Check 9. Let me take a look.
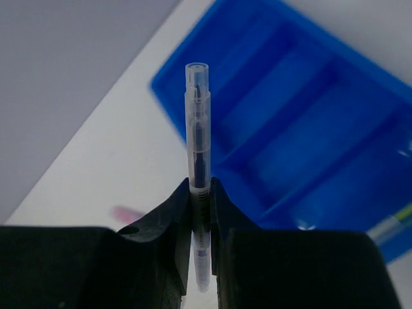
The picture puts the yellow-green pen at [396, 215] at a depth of 25.6 centimetres.
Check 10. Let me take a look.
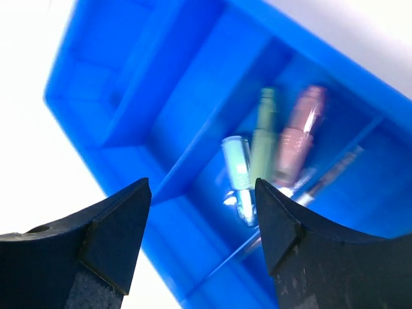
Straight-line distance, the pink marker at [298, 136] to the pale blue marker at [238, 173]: 5.9 centimetres.
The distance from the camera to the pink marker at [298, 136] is 19.7 centimetres.
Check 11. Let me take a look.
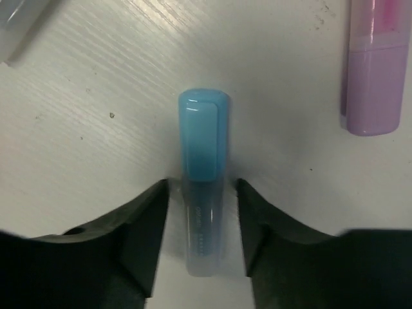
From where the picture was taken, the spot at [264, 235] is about 7.6 centimetres away.
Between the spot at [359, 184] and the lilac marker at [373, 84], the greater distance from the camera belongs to the spot at [359, 184].
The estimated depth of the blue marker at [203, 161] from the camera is 12.6 centimetres.
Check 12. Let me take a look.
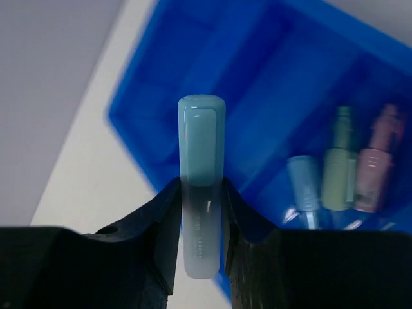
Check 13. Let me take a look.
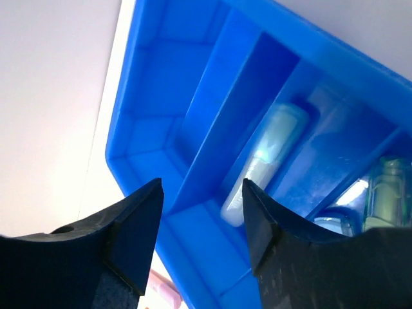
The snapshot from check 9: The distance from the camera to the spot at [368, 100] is 28.3 centimetres.
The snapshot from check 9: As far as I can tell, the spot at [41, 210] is 66.3 centimetres from the camera.
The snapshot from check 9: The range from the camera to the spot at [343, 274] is 3.0 centimetres.
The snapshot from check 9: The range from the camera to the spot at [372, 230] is 26.4 centimetres.
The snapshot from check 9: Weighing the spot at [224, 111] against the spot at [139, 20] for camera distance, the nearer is the spot at [224, 111].
